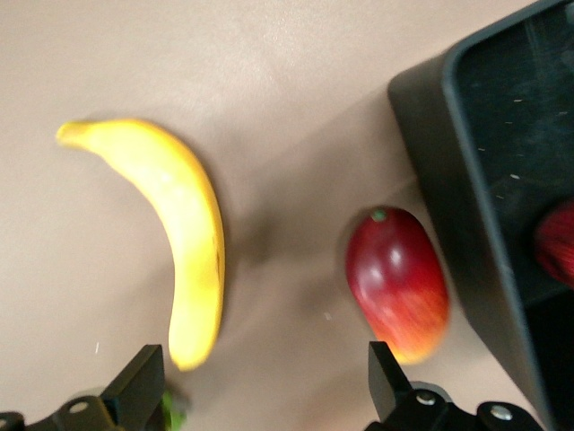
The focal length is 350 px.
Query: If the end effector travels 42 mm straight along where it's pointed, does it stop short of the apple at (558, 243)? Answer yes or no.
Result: Yes
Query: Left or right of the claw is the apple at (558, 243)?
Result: Right
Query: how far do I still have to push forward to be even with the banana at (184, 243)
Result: 6.0 cm
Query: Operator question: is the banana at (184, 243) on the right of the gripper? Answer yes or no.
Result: No
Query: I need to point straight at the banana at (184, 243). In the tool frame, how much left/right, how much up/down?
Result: Left: 5.7 cm, then up: 4.2 cm
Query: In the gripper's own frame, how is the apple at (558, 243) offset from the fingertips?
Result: Right: 19.4 cm, then up: 3.9 cm, then forward: 7.6 cm
